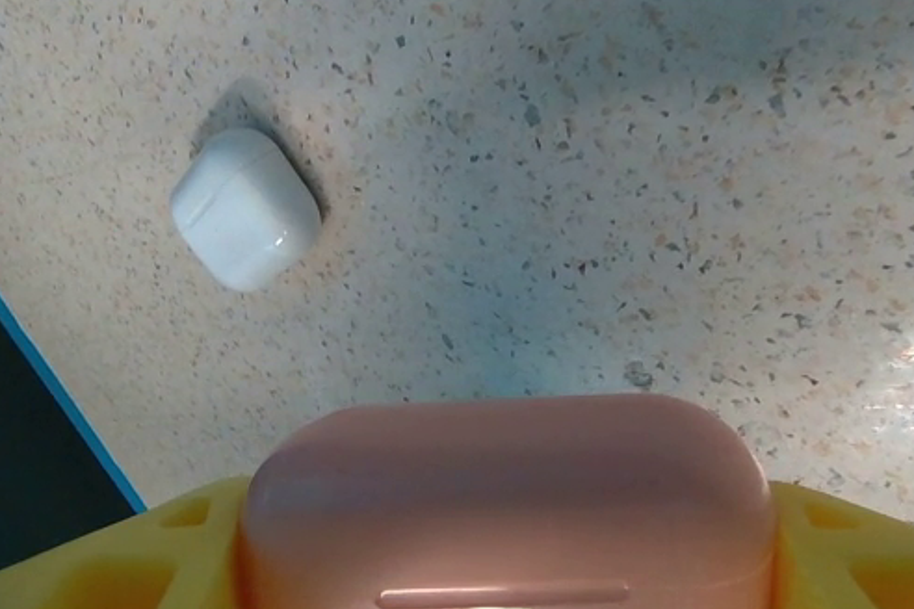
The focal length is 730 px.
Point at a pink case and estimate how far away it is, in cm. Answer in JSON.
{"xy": [539, 544], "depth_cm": 6.7}
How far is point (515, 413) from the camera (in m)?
0.075
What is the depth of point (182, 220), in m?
0.235
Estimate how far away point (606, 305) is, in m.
0.181
